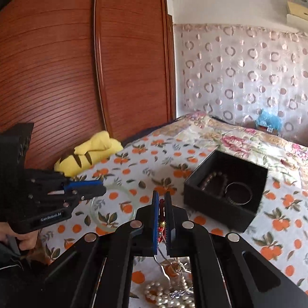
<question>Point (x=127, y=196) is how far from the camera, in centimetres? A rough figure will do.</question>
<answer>About 29 cm</answer>
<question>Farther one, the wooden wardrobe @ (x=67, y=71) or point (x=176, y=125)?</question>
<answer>Point (x=176, y=125)</answer>
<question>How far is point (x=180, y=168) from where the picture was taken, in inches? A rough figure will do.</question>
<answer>About 14 in</answer>
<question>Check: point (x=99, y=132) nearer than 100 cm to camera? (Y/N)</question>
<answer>Y</answer>
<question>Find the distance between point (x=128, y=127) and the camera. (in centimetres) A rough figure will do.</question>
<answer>About 109 cm</answer>
